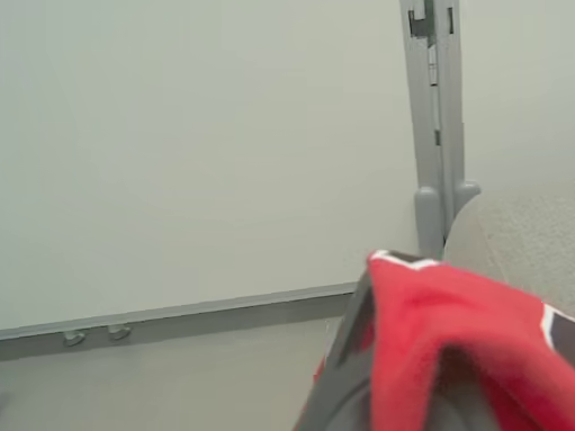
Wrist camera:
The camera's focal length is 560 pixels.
Estimate the true distance between pixel (x=172, y=75) and pixel (x=57, y=84). Answer: ~6.5 inches
Let me know the depth of pixel (x=149, y=93). Answer: The depth is 33.5 inches.
How far back from the lens is pixel (x=353, y=259)? Answer: Close to 36.5 inches.
I want to know how far pixel (x=28, y=126) is from pixel (x=149, y=93). Answer: It's about 7.5 inches.
